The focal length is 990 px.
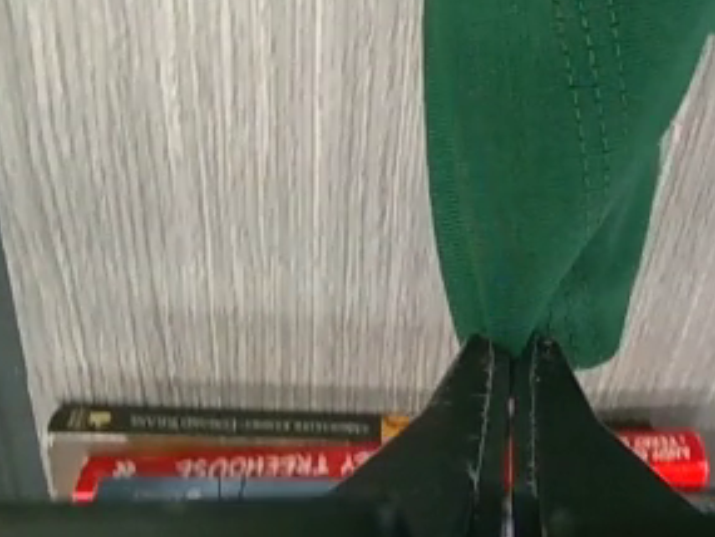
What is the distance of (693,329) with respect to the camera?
30.6 cm

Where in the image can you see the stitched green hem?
(558, 11)

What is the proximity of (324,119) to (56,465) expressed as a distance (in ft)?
0.488

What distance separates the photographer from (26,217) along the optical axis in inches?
11.26

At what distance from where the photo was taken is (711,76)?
9.80 inches

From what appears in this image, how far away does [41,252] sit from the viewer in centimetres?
29.4

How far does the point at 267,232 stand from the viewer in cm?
28.8

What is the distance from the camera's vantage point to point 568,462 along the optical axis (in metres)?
0.090

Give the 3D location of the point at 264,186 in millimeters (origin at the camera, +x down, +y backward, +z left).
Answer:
(-23, -278, 25)

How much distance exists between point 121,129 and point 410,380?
0.120m

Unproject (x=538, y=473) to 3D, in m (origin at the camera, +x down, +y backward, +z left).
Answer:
(0.019, -0.089, -0.017)

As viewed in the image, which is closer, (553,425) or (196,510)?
(196,510)

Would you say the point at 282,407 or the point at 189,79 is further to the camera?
the point at 282,407

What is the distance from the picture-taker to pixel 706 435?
1.110 ft

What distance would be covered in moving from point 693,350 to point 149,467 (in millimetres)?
177

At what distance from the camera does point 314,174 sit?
27.5 centimetres

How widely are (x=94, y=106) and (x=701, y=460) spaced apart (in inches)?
8.30

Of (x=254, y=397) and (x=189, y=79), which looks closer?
(x=189, y=79)
